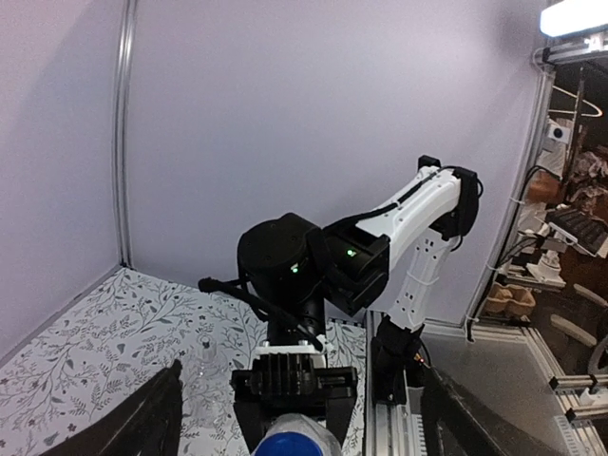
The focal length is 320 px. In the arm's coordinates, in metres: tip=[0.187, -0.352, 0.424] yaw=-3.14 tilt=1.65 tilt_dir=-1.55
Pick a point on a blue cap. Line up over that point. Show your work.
Blue cap: pixel (290, 445)
Spot straight below the gripper: (284, 453)
Error right in the picture ≈ 0.002 m
Error up in the picture ≈ 0.004 m
Picture right, in the arm's axes = (cos(yaw), sin(yaw)) = (cos(-3.14), sin(-3.14)) = (-1.000, -0.002)
Picture up, in the arm's axes = (-sin(yaw), cos(yaw)) = (0.002, -1.000)
Move = error right × picture right + error up × picture up = 0.002 × (-1.000, -0.002) + 0.004 × (0.002, -1.000) = (-0.002, -0.004) m
Goal = tip + move = (0.187, -0.352) + (-0.002, -0.004) = (0.185, -0.356) m
Distance to move = √((-0.002)² + (-0.004)²) = 0.004 m
Lined up already (within 0.02 m)? 0.004 < 0.02, so yes
